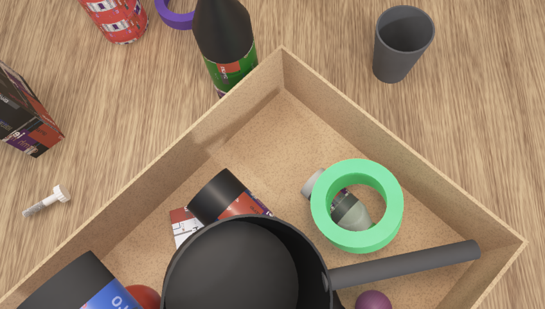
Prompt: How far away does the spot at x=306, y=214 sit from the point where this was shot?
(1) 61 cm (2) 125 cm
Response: (1)

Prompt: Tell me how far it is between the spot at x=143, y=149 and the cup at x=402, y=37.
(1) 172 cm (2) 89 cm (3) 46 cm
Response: (3)

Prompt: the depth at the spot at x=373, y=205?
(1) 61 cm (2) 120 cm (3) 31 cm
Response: (1)

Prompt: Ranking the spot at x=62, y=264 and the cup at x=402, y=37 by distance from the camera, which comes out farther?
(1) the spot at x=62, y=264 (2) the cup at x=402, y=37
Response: (2)

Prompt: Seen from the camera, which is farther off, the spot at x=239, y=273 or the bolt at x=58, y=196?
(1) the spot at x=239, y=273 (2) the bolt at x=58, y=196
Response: (2)

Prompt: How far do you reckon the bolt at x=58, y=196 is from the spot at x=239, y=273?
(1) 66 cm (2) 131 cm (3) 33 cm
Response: (3)

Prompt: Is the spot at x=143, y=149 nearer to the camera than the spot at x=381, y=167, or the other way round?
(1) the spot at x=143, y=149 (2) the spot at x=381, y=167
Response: (2)

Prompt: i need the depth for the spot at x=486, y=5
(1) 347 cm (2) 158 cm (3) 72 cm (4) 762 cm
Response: (3)

